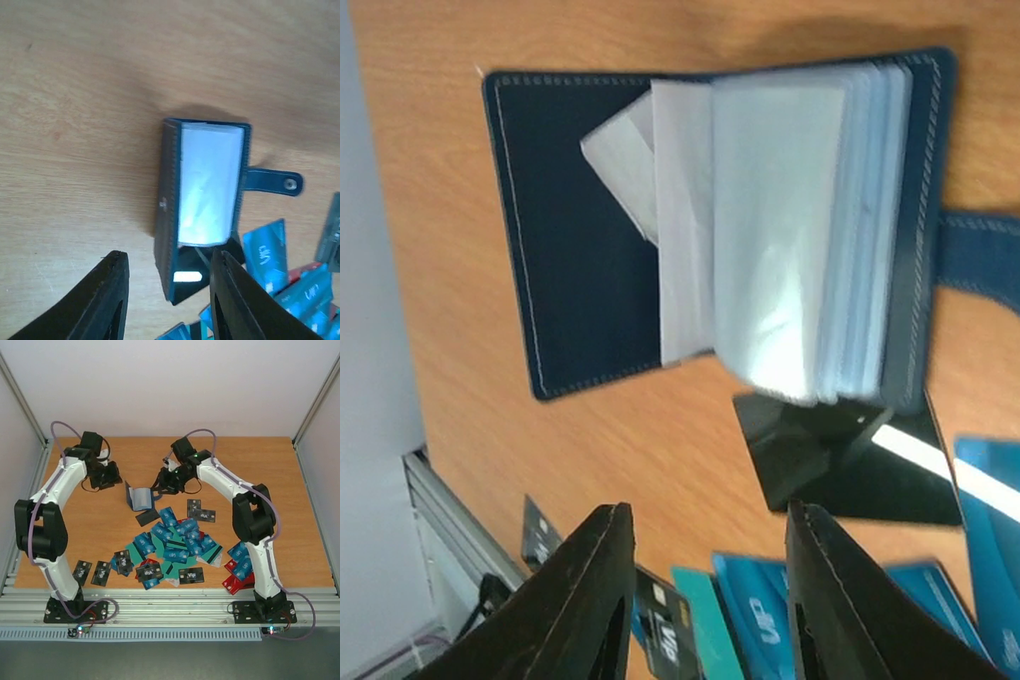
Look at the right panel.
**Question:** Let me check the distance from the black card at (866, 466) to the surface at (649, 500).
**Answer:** About 145 mm

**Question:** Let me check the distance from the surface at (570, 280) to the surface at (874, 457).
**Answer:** About 119 mm

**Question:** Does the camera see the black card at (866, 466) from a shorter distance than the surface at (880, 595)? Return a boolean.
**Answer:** False

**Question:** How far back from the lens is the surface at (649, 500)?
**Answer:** About 304 mm

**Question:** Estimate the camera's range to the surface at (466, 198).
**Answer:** About 363 mm

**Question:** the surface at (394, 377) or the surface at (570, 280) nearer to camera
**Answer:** The surface at (570, 280)

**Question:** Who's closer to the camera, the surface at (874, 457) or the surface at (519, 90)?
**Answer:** The surface at (519, 90)

